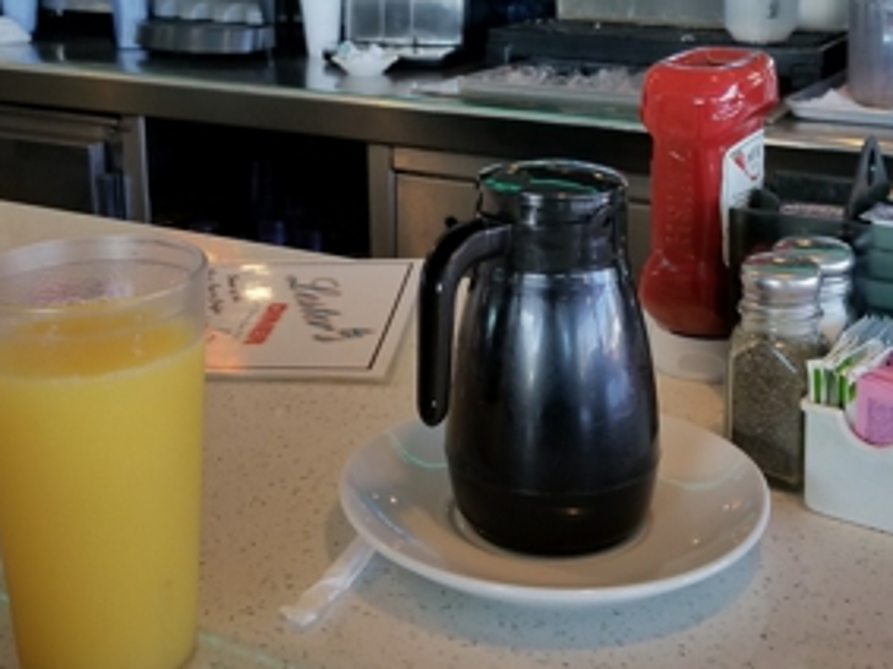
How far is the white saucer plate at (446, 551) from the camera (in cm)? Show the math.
Opposite edges: (343, 514), (769, 508)
Actual size ≈ 24.7 cm
Apparent size = sqrt((769 - 343)^2 + (514 - 508)^2) = 426 px
Focal length ≈ 1440 px
Distance from the camera = focal length * actual size / apparent size = 1440 * 24.7 / 426 = 83.5 cm
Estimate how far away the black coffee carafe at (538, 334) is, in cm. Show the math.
Opposite edges: (511, 162), (553, 554)
Actual size ≈ 21.6 cm
Apparent size = sqrt((553 - 511)^2 + (554 - 162)^2) = 394 px
Distance from the camera = focal length * actual size / apparent size = 1440 * 21.6 / 394 = 78.9 cm
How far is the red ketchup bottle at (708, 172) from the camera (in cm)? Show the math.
Opposite edges: (710, 45), (706, 339)
Actual size ≈ 22.6 cm
Apparent size = sqrt((710 - 706)^2 + (339 - 45)^2) = 294 px
Distance from the camera = focal length * actual size / apparent size = 1440 * 22.6 / 294 = 110.7 cm
